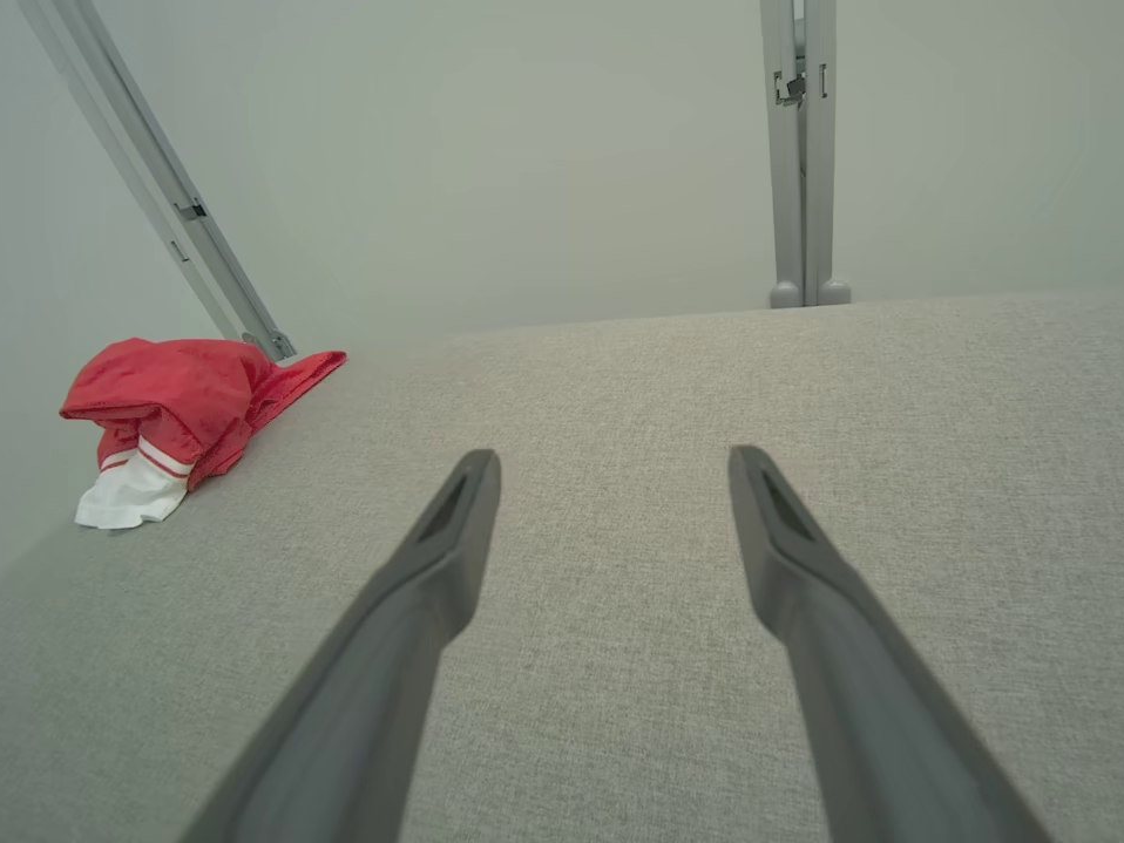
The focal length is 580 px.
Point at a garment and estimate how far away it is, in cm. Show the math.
Position in the image: (178, 399)
Edges: (122, 341), (233, 463)
Size in the image = √((233 − 122)² + (463 − 341)²) = 165 px
Real size ≈ 13.1 cm
Depth = focal length × real size / size in the image = 580 × 13.1 / 165 = 46.0 cm
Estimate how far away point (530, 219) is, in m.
0.867
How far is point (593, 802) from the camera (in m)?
0.218
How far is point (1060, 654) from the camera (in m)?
0.213
